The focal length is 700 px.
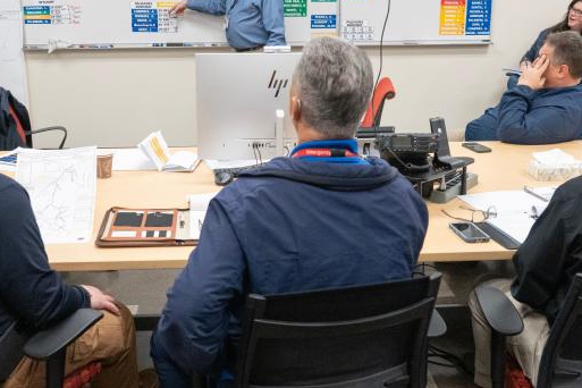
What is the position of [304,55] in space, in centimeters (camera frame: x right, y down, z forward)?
(3, -31, 159)

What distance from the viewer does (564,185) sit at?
1.80 m

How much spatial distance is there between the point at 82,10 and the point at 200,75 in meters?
2.53

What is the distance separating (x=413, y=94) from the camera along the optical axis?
5083 millimetres

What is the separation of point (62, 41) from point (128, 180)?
97.9 inches

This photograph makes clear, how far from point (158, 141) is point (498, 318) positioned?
1.53m

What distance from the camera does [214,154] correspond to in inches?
104

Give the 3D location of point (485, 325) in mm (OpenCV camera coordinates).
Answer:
(581, 394, 2141)

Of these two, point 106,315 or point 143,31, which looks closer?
point 106,315

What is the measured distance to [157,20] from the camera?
4730 millimetres

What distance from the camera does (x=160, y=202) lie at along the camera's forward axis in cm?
239

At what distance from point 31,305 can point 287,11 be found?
3552 millimetres

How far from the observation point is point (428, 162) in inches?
94.0

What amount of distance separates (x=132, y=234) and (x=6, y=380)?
1.89 feet

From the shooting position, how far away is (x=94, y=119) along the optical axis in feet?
16.1

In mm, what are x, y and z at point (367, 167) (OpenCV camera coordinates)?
(162, -57, 1512)

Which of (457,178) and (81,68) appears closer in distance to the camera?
(457,178)

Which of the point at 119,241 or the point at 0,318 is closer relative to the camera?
the point at 0,318

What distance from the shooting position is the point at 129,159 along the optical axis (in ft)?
9.44

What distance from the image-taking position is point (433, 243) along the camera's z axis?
210cm

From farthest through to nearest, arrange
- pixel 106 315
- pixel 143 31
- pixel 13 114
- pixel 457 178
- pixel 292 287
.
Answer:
pixel 143 31 → pixel 13 114 → pixel 457 178 → pixel 106 315 → pixel 292 287

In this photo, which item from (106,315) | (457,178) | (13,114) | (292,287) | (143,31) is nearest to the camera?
(292,287)

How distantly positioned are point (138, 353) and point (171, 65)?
8.54ft
